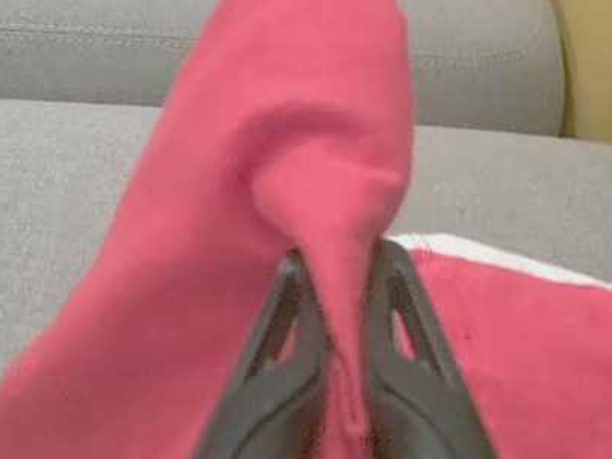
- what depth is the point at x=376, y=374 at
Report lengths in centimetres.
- 8.0 cm.
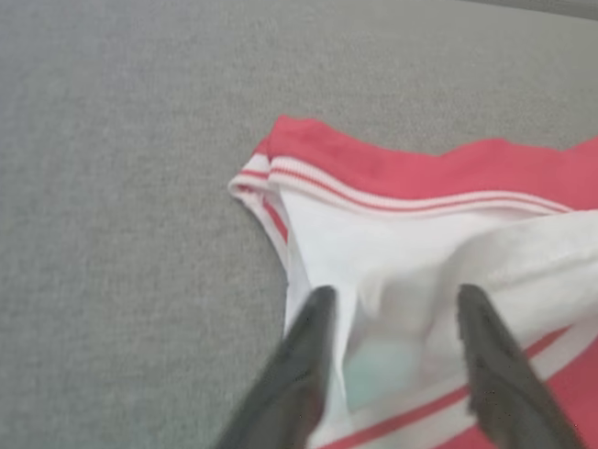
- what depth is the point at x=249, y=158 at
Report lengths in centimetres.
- 20.2 cm.
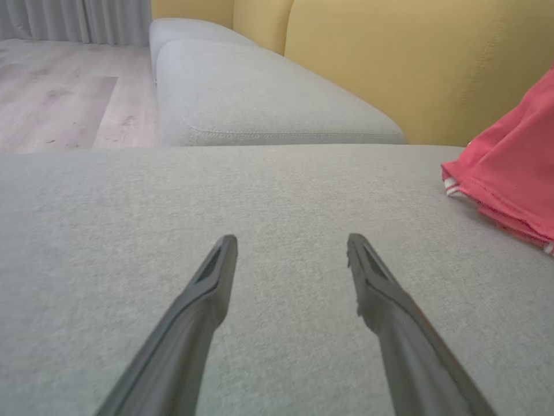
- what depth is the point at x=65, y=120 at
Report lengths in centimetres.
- 128.1 cm.
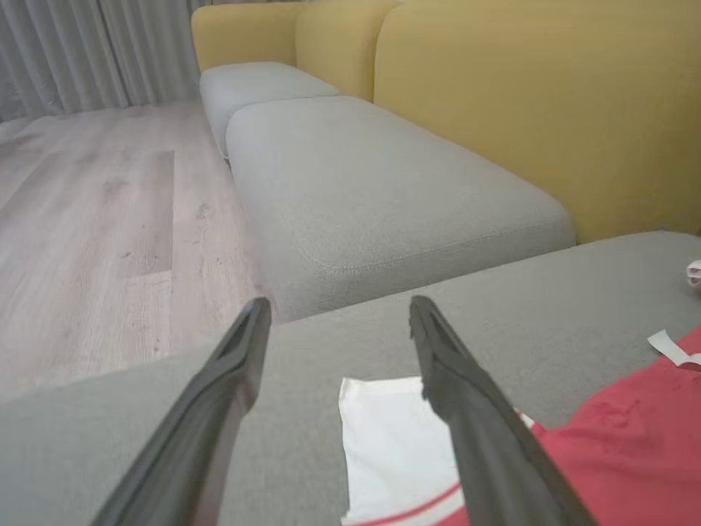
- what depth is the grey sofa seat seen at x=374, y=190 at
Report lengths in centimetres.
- 69.4 cm.
